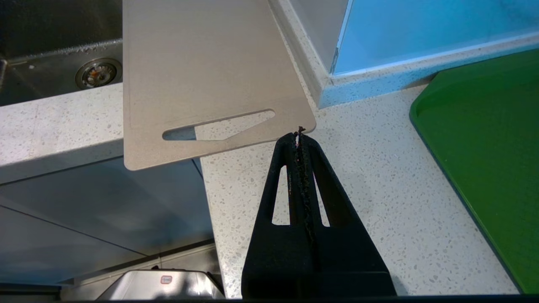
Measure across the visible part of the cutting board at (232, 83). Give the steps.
Actual size ≈ 27.4 cm
Edges: (123, 85), (299, 83)
Apparent size = √((299 - 123)² + (85 - 83)²) = 176 px
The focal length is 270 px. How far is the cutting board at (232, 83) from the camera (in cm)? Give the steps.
Distance = focal length · actual size / apparent size = 270 · 27.4 / 176 = 42.0 cm
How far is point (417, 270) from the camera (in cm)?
29.5
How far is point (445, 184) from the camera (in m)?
0.342
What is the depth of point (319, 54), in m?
0.370
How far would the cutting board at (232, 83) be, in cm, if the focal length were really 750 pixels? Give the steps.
Distance = focal length · actual size / apparent size = 750 · 27.4 / 176 = 116.8 cm
